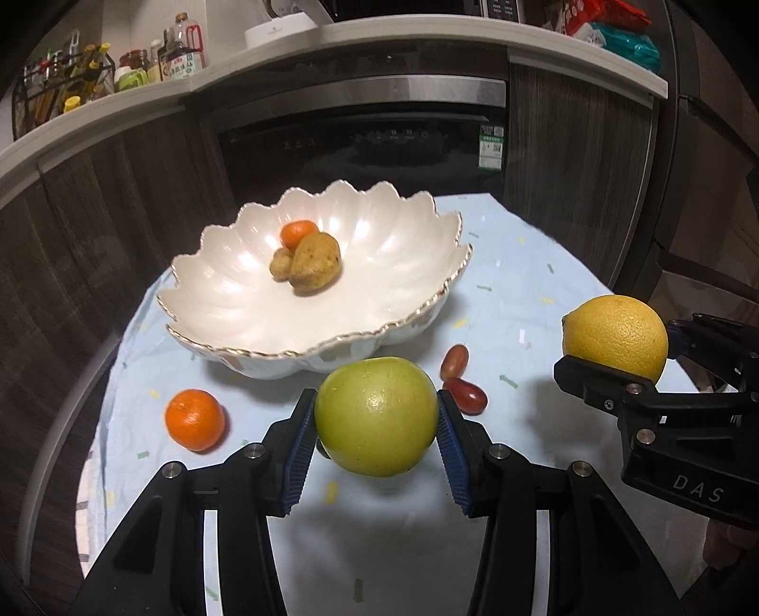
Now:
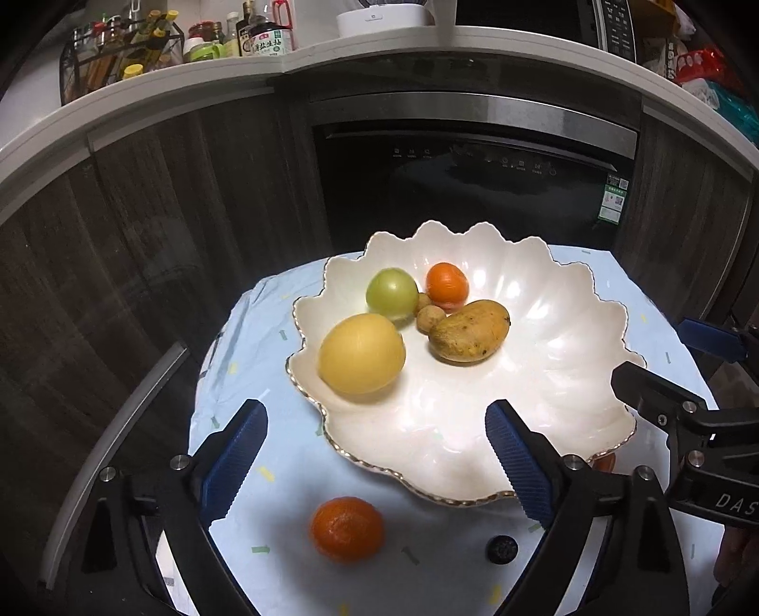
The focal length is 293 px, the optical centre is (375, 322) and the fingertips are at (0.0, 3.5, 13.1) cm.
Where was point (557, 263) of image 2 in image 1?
[402, 199]
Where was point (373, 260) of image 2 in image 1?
[243, 227]
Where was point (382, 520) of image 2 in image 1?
[226, 412]
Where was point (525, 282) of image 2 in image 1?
[379, 223]
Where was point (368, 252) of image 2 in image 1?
[239, 221]
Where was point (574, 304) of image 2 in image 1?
[419, 230]
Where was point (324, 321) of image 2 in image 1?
[199, 273]
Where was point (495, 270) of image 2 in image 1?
[351, 218]
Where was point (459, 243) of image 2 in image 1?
[318, 203]
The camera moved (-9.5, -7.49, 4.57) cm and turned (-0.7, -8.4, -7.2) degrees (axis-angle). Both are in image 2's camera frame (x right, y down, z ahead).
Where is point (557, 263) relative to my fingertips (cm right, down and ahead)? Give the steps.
In image 1: (402, 199)
Lens distortion: too large to triangulate
Depth by eye ≈ 25.7 cm
Right of the camera ≈ 18.8 cm
Down from the camera ≈ -6.2 cm
Offset = (right, down, depth) − fingertips = (18.8, -6.2, 25.7) − (0.0, 3.5, 13.1) = (18.8, -9.7, 12.6) cm
Between the fingers? no
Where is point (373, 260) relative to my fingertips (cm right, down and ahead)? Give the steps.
In image 1: (243, 227)
Lens distortion: too large to triangulate
Depth by eye ≈ 28.7 cm
Right of the camera = (x − centre x) × depth ÷ focal length = (373 − 375) × 28.7 ÷ 293 = -0.2 cm
Down from the camera = (y − centre y) × depth ÷ focal length = (260 − 322) × 28.7 ÷ 293 = -6.1 cm
Offset = (right, down, depth) − fingertips = (-0.2, -6.1, 28.7) − (0.0, 3.5, 13.1) = (-0.2, -9.6, 15.6) cm
Between the fingers? no
